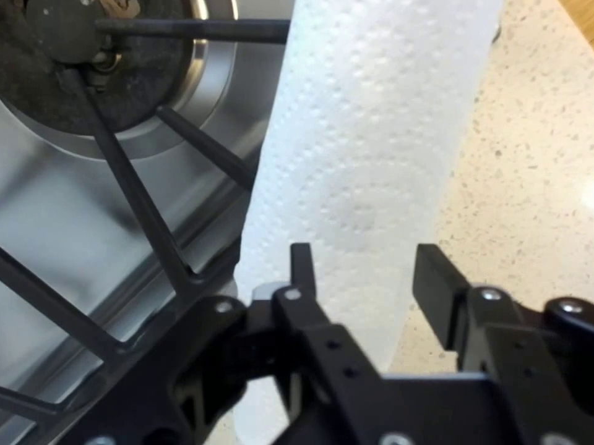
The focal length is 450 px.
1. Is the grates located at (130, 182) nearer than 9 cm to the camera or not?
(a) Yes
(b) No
(b) No
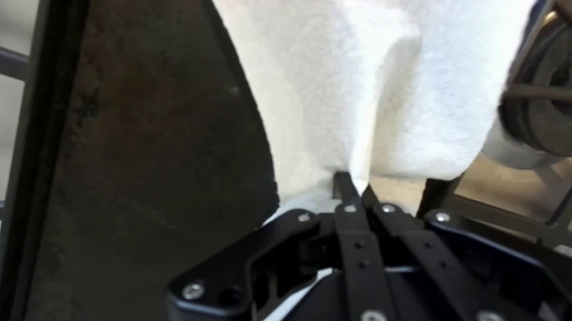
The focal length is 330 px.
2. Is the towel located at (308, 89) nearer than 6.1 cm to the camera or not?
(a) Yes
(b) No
(b) No
